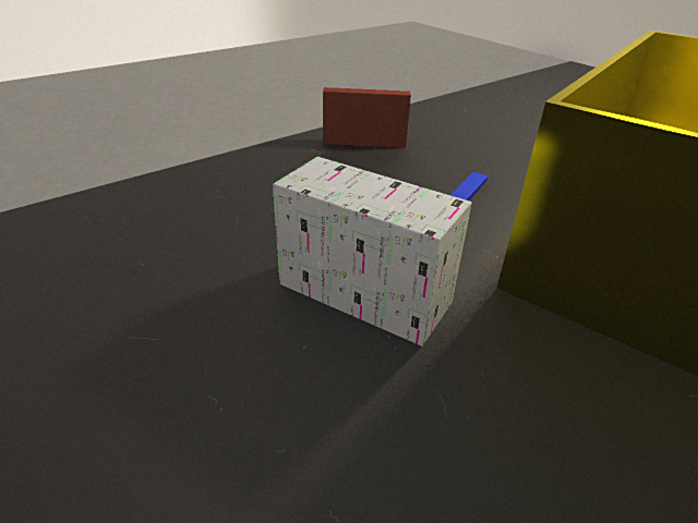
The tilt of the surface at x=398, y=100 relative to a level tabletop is 88 deg.
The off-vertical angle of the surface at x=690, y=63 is 0 deg.
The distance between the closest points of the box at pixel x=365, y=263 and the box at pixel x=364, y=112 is 294 millimeters.
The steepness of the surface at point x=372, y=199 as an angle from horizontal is 0 deg.
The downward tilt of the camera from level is 36 deg.
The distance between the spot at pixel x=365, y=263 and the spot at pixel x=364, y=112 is 402 millimeters.
